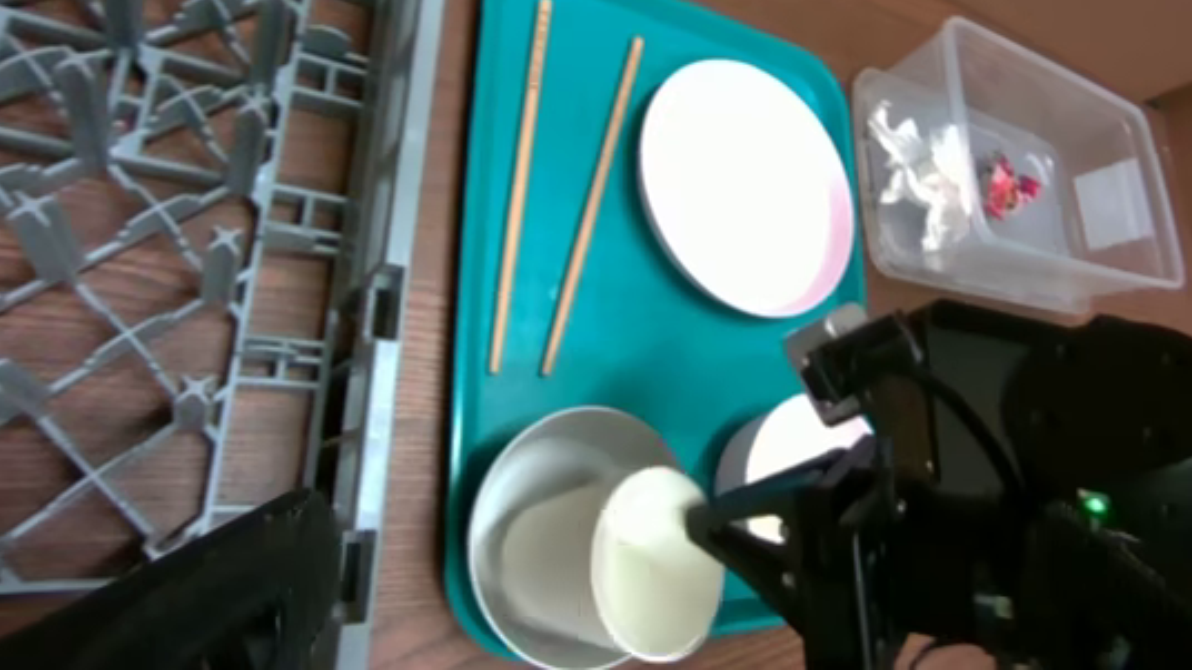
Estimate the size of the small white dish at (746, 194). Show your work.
Physical size ~ 18.6 cm
Edges: (684, 67), (805, 310)
Apparent size = sqrt((805 - 684)**2 + (310 - 67)**2) = 271 px
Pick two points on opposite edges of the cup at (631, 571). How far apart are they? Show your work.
Physical size ~ 9.4 cm
Edges: (510, 603), (704, 553)
Apparent size = sqrt((704 - 510)**2 + (603 - 553)**2) = 200 px
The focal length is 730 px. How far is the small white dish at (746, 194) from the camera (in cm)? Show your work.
Distance = focal length * physical size / apparent size = 730 * 18.6 / 271 = 50.1 cm
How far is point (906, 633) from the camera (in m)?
0.273
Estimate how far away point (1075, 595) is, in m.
0.085
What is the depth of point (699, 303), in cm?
47.4
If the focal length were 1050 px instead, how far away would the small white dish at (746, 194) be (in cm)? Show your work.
Distance = focal length * physical size / apparent size = 1050 * 18.6 / 271 = 72.1 cm
